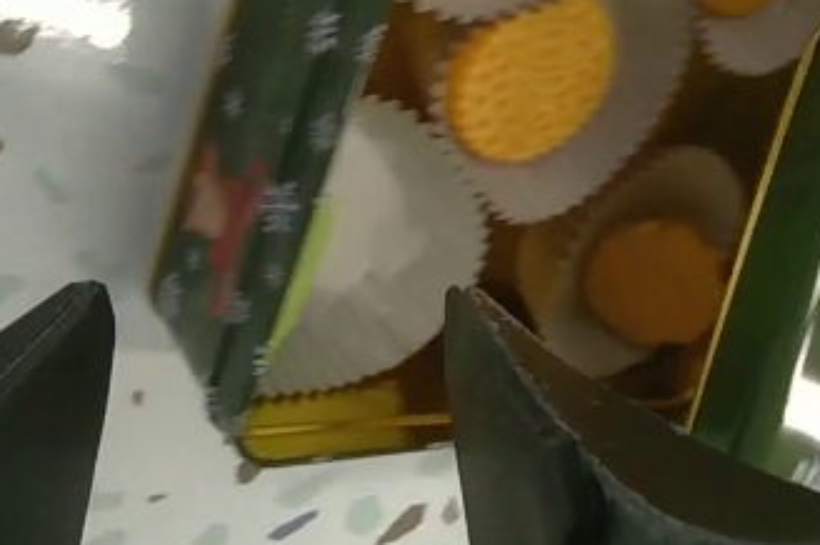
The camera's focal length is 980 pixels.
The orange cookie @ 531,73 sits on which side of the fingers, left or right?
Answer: right
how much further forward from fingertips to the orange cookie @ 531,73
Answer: 8.7 centimetres
